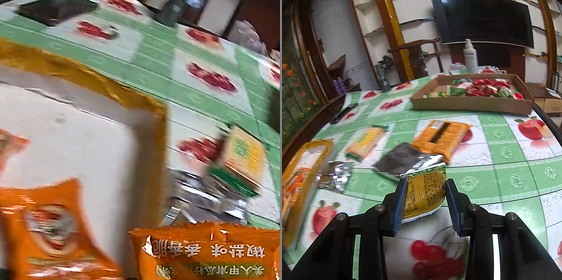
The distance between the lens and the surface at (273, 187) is 12.9 in.
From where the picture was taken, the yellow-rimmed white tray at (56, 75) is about 11.4 in away.
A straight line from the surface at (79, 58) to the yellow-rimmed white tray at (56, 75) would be 4.3 in long.
